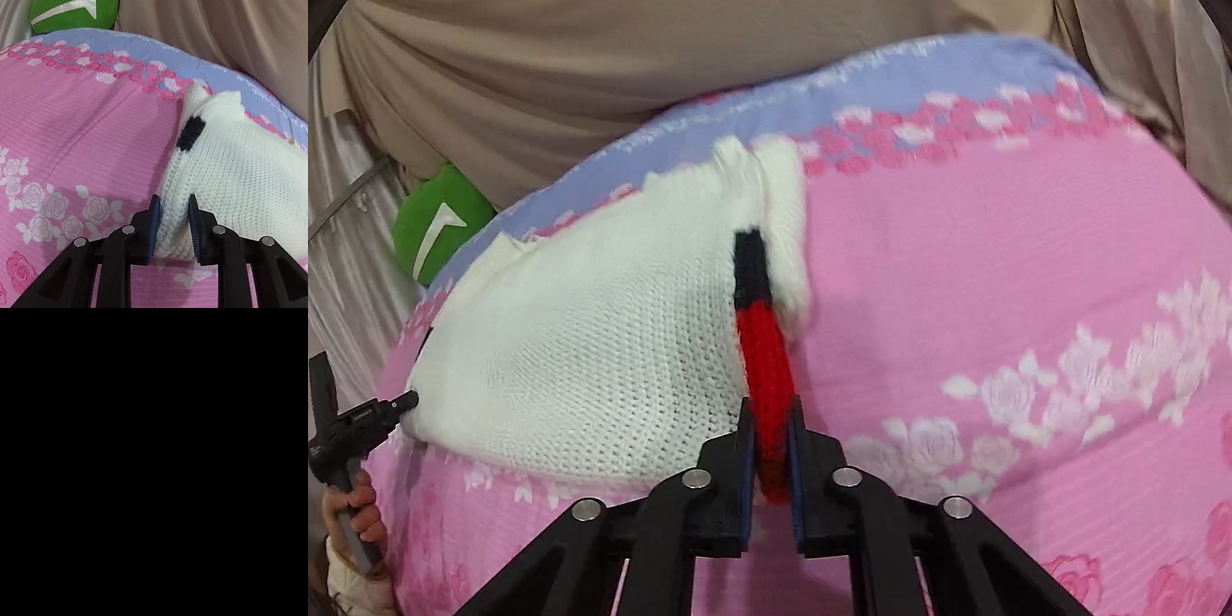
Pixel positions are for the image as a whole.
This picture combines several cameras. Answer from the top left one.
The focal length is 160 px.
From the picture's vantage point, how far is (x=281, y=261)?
4.2cm

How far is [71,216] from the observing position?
119mm

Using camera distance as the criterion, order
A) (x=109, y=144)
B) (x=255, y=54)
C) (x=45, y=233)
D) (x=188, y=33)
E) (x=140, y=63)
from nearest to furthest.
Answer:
(x=45, y=233), (x=109, y=144), (x=140, y=63), (x=255, y=54), (x=188, y=33)

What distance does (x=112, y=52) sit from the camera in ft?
0.995

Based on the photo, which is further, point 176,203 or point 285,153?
point 285,153

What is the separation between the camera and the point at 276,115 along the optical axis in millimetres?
370

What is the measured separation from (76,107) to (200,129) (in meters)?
0.157

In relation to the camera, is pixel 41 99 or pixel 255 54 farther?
pixel 255 54

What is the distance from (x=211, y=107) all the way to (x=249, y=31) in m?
0.404

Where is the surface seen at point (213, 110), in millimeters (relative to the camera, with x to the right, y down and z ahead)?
(73, -55, 187)

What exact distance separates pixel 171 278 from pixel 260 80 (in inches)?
25.31

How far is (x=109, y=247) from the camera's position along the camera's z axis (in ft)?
0.209

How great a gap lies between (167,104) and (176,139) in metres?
0.076

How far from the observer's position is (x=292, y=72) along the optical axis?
351mm

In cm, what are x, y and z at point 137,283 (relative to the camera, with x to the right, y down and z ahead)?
(-1.7, 10.3, 9.8)

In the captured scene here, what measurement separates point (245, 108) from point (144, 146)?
11.15 inches

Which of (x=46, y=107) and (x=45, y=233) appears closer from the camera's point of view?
(x=45, y=233)

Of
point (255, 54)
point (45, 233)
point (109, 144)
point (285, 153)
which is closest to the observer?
point (45, 233)

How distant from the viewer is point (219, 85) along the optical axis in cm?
34.4

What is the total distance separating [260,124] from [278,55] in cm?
30.4

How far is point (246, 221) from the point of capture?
122mm

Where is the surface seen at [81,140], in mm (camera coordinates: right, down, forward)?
(-80, -14, 164)

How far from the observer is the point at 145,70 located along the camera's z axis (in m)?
0.283
